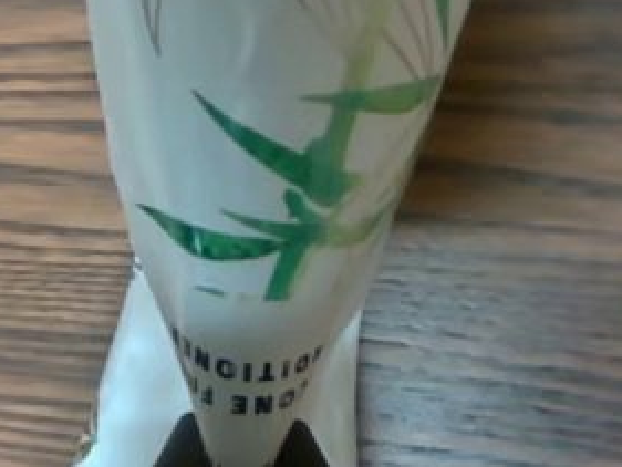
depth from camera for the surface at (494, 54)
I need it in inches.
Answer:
4.2 inches.
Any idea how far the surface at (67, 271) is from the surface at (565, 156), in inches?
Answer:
3.4 inches.
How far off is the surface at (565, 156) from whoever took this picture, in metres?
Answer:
0.111 metres.
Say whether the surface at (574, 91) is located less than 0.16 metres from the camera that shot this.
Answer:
Yes.
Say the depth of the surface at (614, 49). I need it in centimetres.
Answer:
10.4 centimetres.
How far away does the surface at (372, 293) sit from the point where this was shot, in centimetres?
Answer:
12.3 centimetres.
